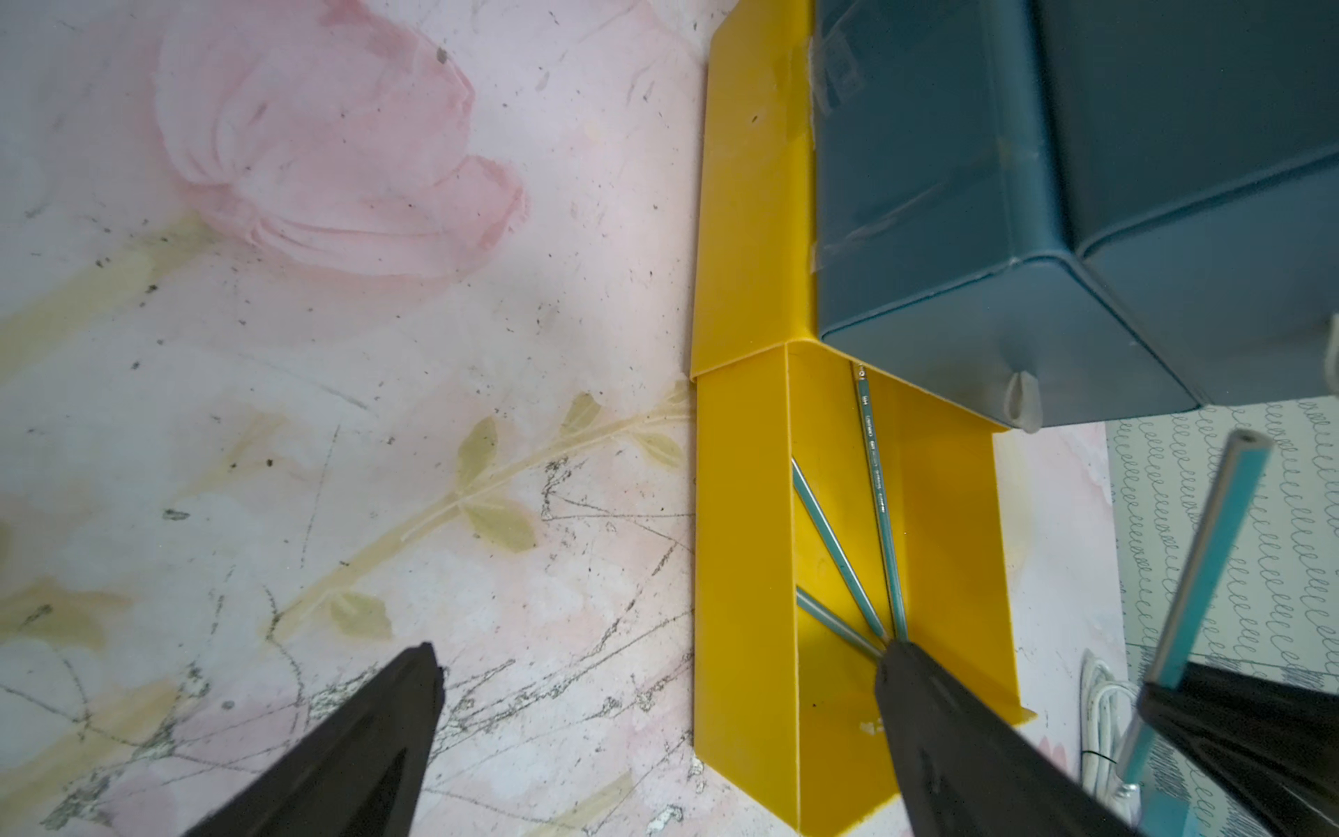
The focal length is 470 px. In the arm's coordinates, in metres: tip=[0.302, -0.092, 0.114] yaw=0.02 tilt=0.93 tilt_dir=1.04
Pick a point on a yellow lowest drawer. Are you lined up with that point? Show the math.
Yellow lowest drawer: at (788, 730)
Going straight down, the gripper lands at: (508, 619)
Offset right in the picture ≈ 0.083 m
Offset up in the picture ≈ -0.035 m
Picture right, in the arm's axes = (cos(yaw), sin(yaw)) = (cos(0.02), sin(0.02)) = (1.000, 0.020)
Picture up, in the arm's axes = (-sin(yaw), cos(yaw)) = (-0.020, 1.000)
Move = offset right × picture right + offset up × picture up = 0.083 × (1.000, 0.020) + (-0.035) × (-0.020, 1.000) = (0.084, -0.033) m
Goal = tip + move = (0.302, -0.092) + (0.084, -0.033) = (0.386, -0.125) m
Length of the move = √(0.084² + (-0.033)²) = 0.090 m
Lined up (within 0.02 m)? 0.090 ≥ 0.02, so no
